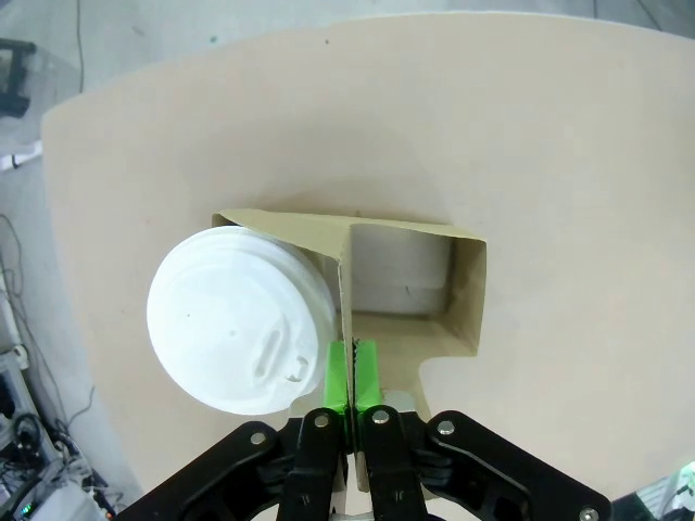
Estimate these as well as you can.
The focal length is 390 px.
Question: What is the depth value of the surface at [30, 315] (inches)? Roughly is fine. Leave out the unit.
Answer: 55

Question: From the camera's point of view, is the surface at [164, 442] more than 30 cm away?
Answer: yes

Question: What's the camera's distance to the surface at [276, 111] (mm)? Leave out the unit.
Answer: 321

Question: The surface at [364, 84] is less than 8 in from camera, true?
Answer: no

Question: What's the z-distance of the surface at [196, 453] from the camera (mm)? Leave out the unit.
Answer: 395

